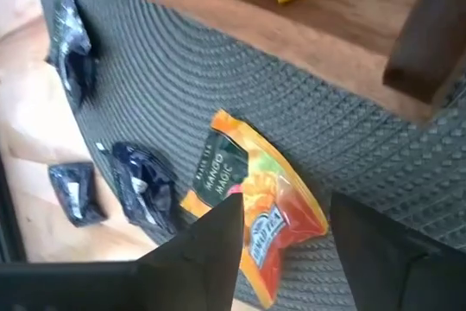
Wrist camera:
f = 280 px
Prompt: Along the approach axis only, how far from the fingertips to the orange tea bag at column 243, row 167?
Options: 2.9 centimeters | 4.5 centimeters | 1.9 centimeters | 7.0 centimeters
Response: 2.9 centimeters

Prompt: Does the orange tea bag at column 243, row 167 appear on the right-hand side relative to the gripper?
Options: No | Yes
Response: No

